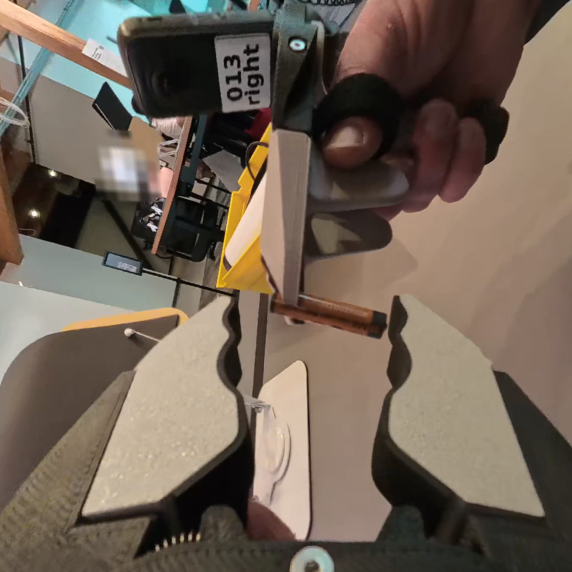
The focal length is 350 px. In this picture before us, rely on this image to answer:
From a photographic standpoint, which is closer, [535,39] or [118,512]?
[118,512]

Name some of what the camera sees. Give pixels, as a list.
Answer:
- yellow plastic bin (245, 243)

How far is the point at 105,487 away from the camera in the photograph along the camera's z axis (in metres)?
0.062

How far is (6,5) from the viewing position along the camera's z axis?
395.2 cm

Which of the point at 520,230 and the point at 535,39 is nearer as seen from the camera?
the point at 520,230

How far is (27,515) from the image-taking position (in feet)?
0.193

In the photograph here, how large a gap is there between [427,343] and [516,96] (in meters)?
0.292

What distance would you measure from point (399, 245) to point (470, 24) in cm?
21.2

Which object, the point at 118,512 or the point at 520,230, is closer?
the point at 118,512

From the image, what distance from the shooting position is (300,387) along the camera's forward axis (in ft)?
1.533

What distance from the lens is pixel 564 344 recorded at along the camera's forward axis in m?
0.193

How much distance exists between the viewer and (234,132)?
3451mm

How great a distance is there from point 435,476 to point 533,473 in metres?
0.019

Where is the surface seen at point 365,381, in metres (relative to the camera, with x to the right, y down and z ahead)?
(0.086, 0.102, 0.352)

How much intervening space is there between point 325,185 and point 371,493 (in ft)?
0.929

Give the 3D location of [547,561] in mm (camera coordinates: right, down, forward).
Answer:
(40, 42, 45)

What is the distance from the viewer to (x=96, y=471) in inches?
2.59

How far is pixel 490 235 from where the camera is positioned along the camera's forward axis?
26.7cm
